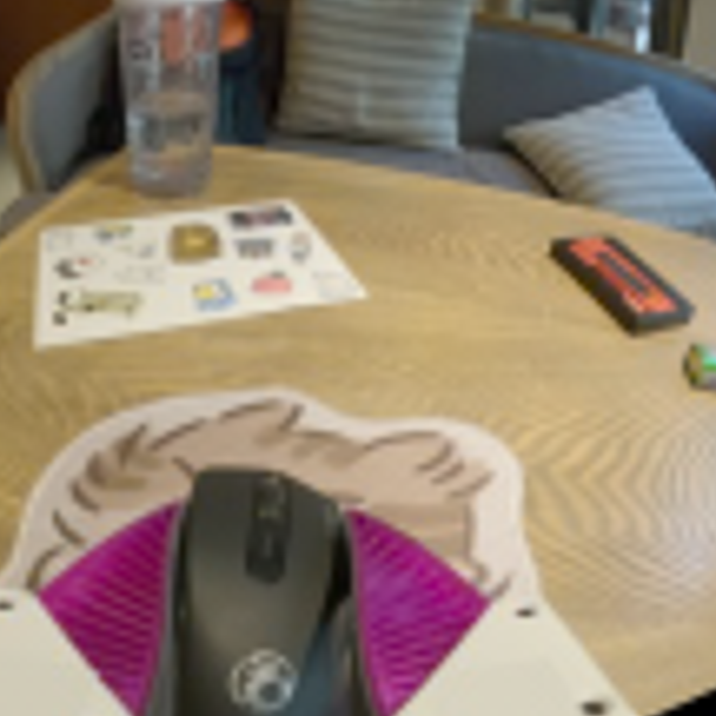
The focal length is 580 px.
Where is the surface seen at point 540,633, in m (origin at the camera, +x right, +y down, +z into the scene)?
(0.036, 0.052, 0.097)

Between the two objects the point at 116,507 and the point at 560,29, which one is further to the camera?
the point at 560,29

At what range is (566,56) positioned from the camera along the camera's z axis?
1225mm

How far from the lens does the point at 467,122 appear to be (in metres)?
1.314

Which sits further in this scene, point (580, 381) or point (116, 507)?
point (580, 381)

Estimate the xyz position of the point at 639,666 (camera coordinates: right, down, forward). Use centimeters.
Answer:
(13.2, 13.9, 20.7)

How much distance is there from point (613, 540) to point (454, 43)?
123.4 cm

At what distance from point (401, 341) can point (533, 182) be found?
100.0 cm

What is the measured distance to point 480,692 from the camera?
0.082 meters

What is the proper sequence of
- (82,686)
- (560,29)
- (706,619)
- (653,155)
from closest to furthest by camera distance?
(82,686)
(706,619)
(653,155)
(560,29)

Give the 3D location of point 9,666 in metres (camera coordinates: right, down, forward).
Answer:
(-0.054, 0.053, 0.073)

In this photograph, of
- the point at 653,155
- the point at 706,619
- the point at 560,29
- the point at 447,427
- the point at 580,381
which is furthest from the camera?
the point at 560,29

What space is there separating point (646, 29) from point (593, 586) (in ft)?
9.320

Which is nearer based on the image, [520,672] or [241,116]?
[520,672]

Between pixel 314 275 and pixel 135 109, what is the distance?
212mm

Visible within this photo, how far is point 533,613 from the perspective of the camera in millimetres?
104

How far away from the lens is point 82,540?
0.733 feet

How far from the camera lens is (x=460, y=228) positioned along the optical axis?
50.4cm

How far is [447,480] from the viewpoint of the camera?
0.926 ft

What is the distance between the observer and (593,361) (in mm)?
377

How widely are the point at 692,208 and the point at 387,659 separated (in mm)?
1289

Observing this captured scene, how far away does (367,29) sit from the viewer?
116.7cm

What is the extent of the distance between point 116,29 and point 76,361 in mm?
1195
